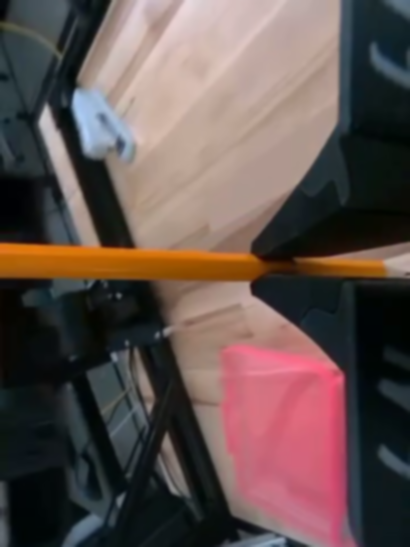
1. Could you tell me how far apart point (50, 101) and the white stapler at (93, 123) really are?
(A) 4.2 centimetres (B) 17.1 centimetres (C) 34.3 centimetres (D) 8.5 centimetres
B
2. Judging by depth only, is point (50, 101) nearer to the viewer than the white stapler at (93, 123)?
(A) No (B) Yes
A
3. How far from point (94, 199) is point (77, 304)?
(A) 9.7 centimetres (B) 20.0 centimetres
B
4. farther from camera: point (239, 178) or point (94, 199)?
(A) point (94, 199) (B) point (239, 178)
A
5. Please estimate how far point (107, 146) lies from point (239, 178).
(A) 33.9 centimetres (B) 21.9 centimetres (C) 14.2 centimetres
B
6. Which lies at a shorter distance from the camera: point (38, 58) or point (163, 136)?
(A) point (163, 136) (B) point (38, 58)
A
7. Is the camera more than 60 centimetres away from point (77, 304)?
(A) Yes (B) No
B
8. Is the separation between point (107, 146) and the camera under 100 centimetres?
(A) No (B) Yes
B
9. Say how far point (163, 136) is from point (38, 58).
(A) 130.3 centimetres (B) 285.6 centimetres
B
